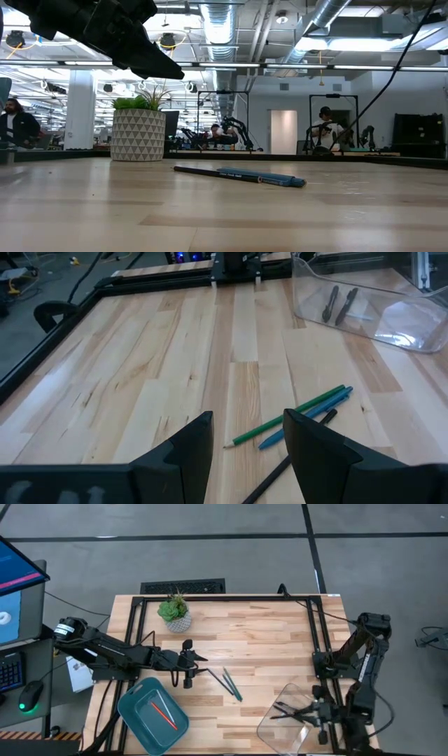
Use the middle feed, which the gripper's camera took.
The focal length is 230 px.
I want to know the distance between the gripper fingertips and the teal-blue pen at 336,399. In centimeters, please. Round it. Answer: Around 21 centimeters, I'd say.
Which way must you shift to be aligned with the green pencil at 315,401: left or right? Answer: Pretty sure it's right.
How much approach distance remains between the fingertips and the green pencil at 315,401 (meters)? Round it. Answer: Looks like 0.16 meters.
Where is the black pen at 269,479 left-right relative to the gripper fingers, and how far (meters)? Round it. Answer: Roughly 0.03 meters right.
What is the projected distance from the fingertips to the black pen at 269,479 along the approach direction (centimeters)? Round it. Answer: Approx. 8 centimeters.
